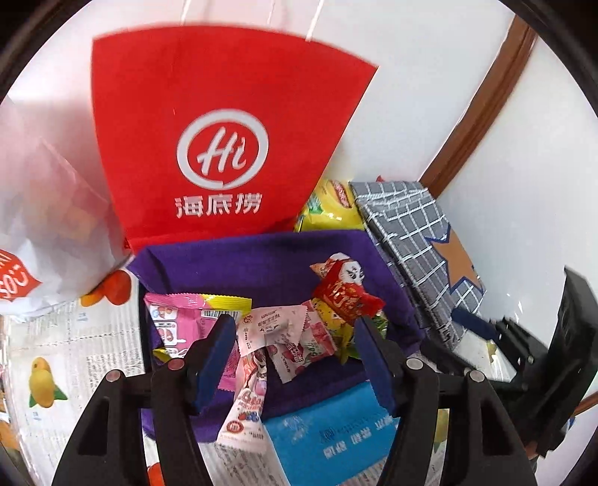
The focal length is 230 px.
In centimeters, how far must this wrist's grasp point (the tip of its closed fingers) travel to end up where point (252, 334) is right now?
9.6

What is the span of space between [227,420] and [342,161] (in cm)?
43.6

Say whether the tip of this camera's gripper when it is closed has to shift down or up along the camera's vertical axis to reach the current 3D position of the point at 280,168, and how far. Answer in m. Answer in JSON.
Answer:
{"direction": "up", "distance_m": 0.128}

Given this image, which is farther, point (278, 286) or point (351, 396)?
point (278, 286)

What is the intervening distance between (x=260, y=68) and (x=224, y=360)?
18.9cm

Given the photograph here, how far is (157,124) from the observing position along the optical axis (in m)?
0.132

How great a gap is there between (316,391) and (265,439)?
0.076 m

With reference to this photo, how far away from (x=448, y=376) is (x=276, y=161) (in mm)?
219

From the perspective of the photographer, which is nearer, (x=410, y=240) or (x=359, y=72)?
(x=359, y=72)

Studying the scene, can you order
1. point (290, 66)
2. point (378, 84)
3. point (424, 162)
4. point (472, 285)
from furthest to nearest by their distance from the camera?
point (424, 162) → point (472, 285) → point (378, 84) → point (290, 66)

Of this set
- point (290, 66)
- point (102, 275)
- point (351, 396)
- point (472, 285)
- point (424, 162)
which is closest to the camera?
point (290, 66)

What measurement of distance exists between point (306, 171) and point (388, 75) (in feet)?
0.815

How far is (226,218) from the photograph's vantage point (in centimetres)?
25.5

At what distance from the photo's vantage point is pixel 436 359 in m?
0.141

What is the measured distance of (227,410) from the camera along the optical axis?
18.4 centimetres

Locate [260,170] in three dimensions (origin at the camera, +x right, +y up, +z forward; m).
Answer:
(-0.035, 0.089, 0.216)

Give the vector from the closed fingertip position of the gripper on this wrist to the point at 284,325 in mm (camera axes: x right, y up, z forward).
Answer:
(-9, -27, 82)

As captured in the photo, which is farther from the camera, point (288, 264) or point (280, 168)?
point (288, 264)

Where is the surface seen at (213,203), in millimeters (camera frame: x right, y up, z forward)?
(-87, 60, 229)

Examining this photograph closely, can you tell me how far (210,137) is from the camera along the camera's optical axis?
16.4cm

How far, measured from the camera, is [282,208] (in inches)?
10.82

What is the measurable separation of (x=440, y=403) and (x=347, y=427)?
0.140 metres

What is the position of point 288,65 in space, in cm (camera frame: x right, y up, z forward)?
(-0.5, 14.7, 12.7)

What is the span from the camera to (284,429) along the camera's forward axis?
150mm

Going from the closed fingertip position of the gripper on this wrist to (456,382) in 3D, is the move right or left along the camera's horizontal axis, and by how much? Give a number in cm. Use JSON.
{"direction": "right", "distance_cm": 6.2}

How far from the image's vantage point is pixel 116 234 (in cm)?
22.6

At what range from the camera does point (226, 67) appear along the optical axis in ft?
0.379
